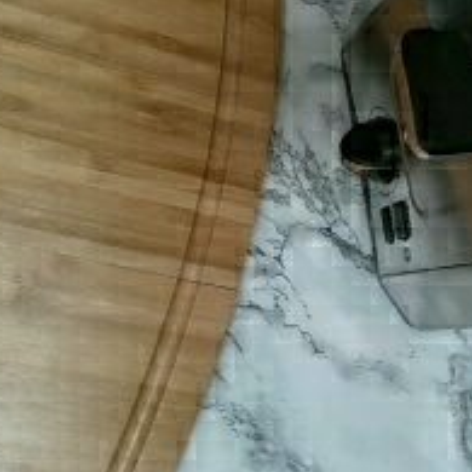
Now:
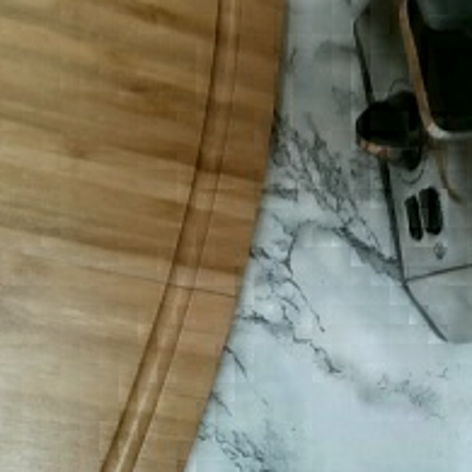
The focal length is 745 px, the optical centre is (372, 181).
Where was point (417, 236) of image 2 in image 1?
[390, 240]
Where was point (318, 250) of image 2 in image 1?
[306, 248]
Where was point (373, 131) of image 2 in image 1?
[354, 151]
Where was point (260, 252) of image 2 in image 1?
[256, 250]
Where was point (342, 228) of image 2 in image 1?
[327, 229]
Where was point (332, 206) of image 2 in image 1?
[319, 210]
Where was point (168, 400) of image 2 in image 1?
[178, 376]
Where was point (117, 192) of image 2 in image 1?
[136, 200]
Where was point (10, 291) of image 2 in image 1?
[48, 284]
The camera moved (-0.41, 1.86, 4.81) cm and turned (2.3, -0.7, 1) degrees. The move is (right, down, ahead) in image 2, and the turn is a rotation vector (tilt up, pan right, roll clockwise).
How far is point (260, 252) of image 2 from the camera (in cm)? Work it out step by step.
In image 1: (256, 250)
Lens distortion: small
With the camera's turn undone = (256, 250) rotated by (-2.3, 0.7, -1) degrees = (266, 282)
Shift in y = 282 − 252 = 30 px
Pixels from centre = 282 − 181 = 101 px
Depth = (focal length × move down − pixels from centre × move ahead) ÷ shift = (745 × 1.86 − 101 × 4.81) ÷ 30 = (1385.7 − 485.81) ÷ 30 = 899.89 ÷ 30 = 30.0 cm
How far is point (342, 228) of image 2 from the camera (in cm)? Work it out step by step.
In image 1: (327, 229)
Lens distortion: small
With the camera's turn undone = (327, 229) rotated by (-2.3, 0.7, -1) degrees = (337, 260)
Shift in y = 260 − 228 = 32 px
Pixels from centre = 260 − 181 = 79 px
Depth = (focal length × move down − pixels from centre × move ahead) ÷ shift = (745 × 1.86 − 79 × 4.81) ÷ 32 = (1385.7 − 379.99) ÷ 32 = 1005.71 ÷ 32 = 31.4 cm
